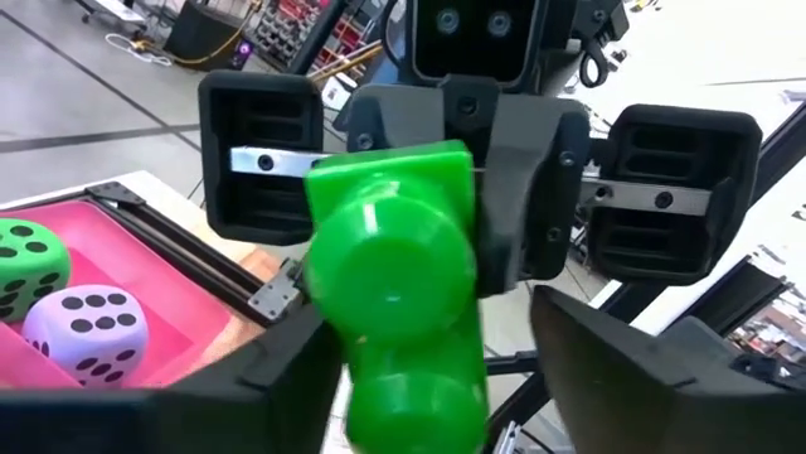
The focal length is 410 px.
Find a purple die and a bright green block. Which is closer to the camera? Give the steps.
Purple die: at (85, 327), depth ≈ 37.6 cm
Bright green block: at (391, 265), depth ≈ 6.7 cm
Comparison: 6.7 < 37.6
Answer: bright green block
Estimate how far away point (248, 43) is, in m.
4.474
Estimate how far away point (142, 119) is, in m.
2.904
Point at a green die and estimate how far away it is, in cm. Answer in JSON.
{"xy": [34, 256], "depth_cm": 40.3}
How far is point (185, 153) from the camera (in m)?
2.897
